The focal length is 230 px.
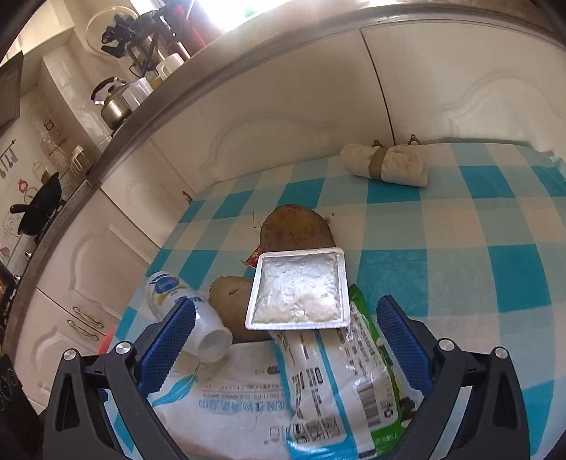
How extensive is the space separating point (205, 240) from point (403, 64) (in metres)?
0.342

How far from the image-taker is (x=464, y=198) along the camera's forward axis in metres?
0.161

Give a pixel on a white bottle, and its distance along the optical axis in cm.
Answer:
(204, 325), 12.7 cm

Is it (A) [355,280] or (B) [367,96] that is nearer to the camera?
(A) [355,280]

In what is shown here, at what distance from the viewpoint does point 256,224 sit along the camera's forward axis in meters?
0.268

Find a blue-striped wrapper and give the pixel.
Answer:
(334, 392)

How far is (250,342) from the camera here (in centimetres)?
14.8

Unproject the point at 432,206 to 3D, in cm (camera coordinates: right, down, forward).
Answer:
(13.8, -2.2, 17.4)

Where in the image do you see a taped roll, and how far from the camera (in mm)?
[385,170], 206 mm

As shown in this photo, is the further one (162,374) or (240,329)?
(240,329)

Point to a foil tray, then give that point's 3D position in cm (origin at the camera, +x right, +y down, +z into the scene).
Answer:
[299,290], at (1.1, 3.9, 14.0)

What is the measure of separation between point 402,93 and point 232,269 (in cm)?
28.8

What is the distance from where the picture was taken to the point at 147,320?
23.7 cm

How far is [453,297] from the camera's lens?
11.7 cm

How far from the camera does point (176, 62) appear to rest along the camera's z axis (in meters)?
0.429

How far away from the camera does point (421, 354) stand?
60mm

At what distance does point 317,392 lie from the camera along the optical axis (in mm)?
97

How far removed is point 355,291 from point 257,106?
0.267 metres

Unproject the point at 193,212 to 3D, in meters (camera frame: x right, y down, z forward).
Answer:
(-0.160, -0.032, 0.381)

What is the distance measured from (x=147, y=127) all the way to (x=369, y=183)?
1.284ft

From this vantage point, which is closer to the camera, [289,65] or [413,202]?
[413,202]
